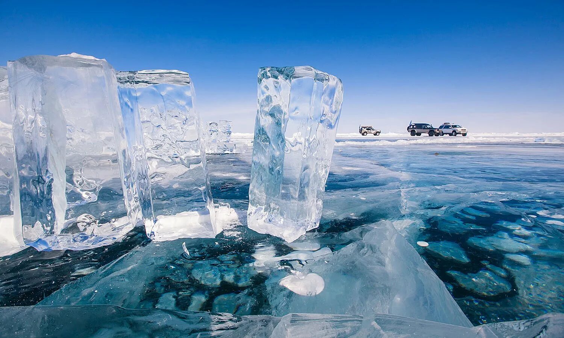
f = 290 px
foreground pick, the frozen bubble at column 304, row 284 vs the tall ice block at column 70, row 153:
the frozen bubble
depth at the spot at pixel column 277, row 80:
1.34m
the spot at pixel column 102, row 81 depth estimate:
1.17m
